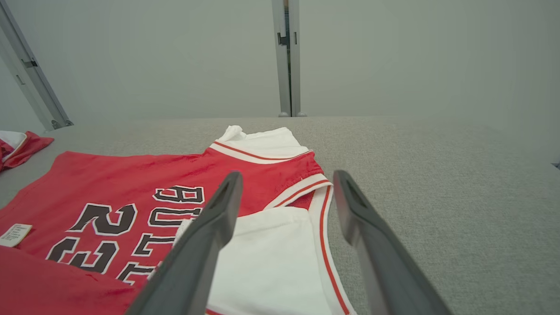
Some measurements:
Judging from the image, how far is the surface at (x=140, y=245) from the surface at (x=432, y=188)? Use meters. That's roughly 0.336 m.
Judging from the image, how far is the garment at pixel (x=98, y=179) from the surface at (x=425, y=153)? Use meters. That's roughly 0.478 m.
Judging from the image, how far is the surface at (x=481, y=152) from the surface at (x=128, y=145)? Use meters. That's roughly 0.596 m.
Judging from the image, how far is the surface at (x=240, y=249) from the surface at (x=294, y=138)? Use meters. That's roughly 0.222 m.
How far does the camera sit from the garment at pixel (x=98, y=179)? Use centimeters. 32.0 cm or so.
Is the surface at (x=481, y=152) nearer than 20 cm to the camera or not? nope
